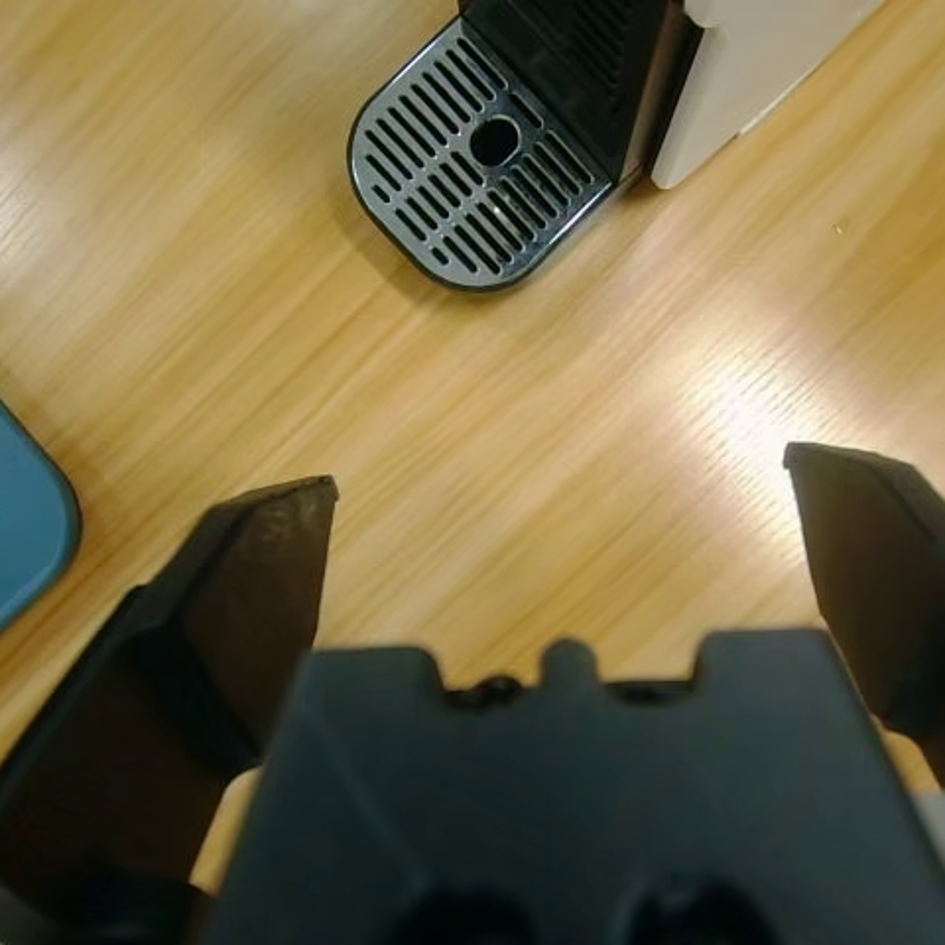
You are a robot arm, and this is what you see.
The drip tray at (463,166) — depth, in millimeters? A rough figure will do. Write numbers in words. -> Two hundred nineteen millimetres.
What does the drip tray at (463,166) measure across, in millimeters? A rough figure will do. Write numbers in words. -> Eighty-five millimetres.
